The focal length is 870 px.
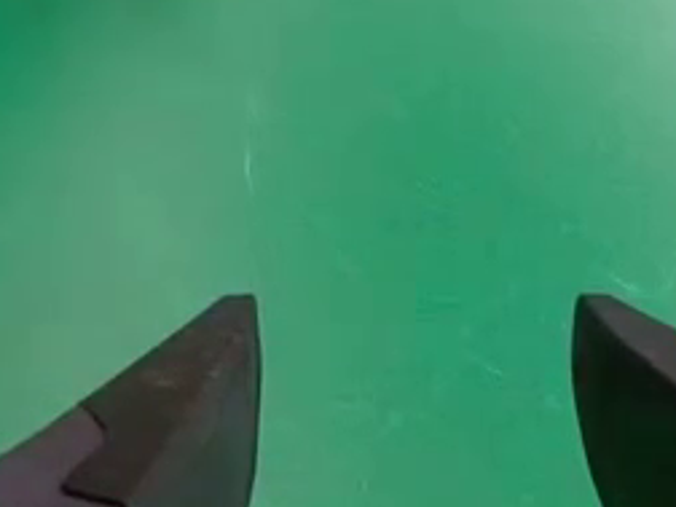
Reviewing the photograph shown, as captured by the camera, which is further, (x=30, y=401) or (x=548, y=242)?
(x=548, y=242)

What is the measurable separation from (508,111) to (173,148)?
13.0 centimetres

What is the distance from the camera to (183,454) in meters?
0.072

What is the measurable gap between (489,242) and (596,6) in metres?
0.146

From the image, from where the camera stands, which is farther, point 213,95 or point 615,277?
point 615,277

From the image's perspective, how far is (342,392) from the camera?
238mm

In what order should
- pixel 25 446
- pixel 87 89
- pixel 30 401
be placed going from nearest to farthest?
pixel 25 446 → pixel 30 401 → pixel 87 89

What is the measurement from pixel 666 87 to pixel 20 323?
10.88 inches

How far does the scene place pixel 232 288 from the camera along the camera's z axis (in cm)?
23.8

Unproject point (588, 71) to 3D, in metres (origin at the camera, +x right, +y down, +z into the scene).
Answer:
(0.100, -0.073, 0.345)

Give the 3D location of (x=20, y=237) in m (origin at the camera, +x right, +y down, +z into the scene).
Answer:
(-0.081, -0.004, 0.219)

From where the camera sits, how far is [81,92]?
0.245 m

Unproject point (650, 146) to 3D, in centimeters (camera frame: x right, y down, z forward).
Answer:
(12.2, -4.2, 33.9)

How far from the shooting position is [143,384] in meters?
0.080

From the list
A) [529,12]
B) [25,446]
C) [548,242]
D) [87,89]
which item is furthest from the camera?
[529,12]

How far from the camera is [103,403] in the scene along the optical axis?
0.077 meters

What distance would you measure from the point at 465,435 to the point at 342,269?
0.059 metres

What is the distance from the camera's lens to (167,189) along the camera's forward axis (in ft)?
0.796

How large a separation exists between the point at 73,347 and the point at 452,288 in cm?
11.5

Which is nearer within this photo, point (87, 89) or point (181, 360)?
point (181, 360)

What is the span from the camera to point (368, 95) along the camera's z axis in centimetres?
29.0

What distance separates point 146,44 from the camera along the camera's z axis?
10.28 inches
